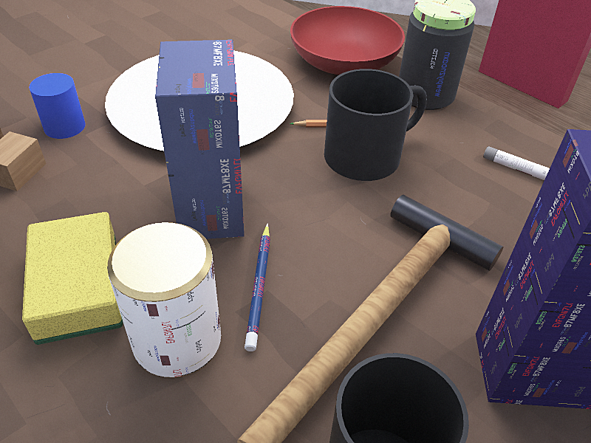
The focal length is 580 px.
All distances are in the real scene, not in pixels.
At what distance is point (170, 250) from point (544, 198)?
0.844ft

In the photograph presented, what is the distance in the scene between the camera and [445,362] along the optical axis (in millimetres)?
483

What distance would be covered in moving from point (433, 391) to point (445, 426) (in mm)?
23

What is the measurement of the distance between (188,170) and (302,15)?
411 mm

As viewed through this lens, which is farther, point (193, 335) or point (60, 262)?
point (60, 262)

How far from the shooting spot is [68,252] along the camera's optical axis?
19.99 inches

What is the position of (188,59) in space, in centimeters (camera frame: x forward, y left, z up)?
(49.0, 9.1, 13.8)

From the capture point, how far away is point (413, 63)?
70.4 centimetres

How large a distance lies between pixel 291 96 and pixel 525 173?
0.294 meters

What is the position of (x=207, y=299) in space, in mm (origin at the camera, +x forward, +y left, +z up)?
(423, 64, -57)

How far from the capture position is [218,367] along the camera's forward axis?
47.4 centimetres

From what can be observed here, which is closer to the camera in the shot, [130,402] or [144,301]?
[144,301]

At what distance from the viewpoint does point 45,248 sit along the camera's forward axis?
0.510 m

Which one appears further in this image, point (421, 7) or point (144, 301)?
point (421, 7)

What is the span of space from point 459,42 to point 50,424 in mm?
573

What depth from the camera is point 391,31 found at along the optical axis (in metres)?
0.821

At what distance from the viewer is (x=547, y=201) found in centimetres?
36.8

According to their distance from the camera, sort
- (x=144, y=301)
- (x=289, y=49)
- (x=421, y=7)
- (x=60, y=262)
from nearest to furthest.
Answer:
(x=144, y=301), (x=60, y=262), (x=421, y=7), (x=289, y=49)

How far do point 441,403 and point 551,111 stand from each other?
2303 mm

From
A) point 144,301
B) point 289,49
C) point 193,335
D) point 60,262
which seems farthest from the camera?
point 289,49

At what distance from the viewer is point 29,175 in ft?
2.051

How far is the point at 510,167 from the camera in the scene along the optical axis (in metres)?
0.659

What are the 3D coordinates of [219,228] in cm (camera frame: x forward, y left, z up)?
(56.4, 7.5, -0.7)
